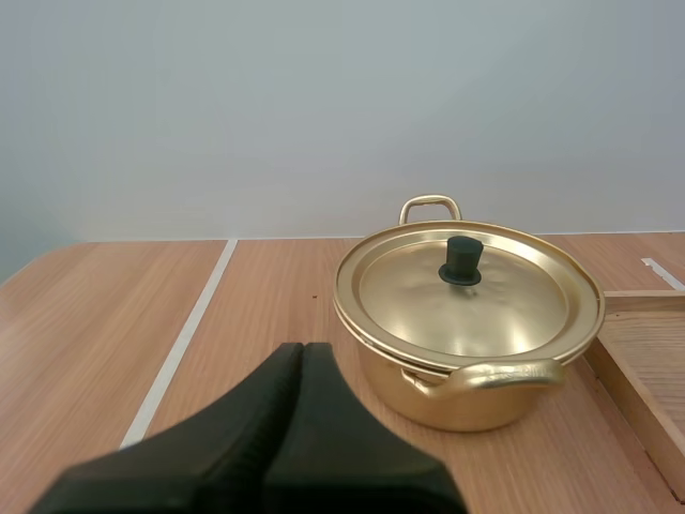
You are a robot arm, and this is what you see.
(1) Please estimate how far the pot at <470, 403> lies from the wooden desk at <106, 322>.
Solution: About 31.0cm apart.
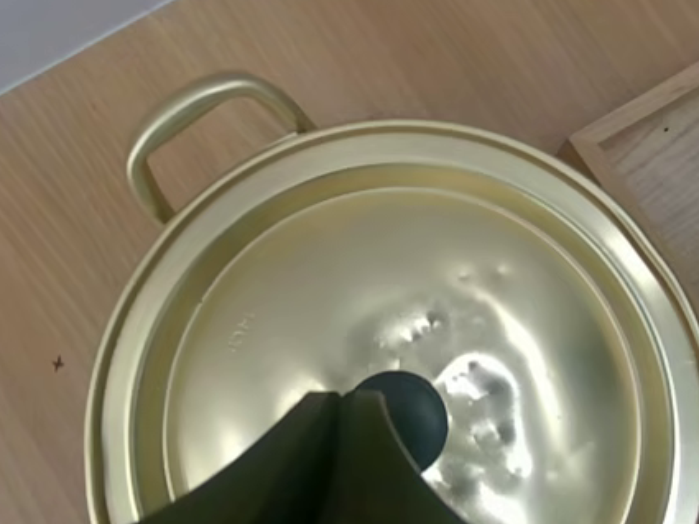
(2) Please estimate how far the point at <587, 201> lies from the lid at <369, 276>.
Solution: About 6.5cm apart.
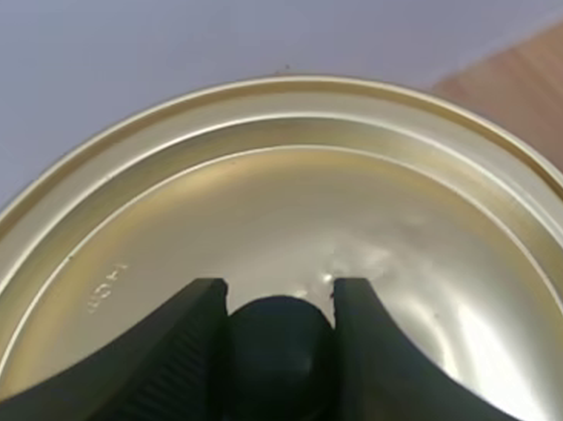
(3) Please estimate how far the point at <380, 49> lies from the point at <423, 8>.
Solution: About 3.6cm apart.
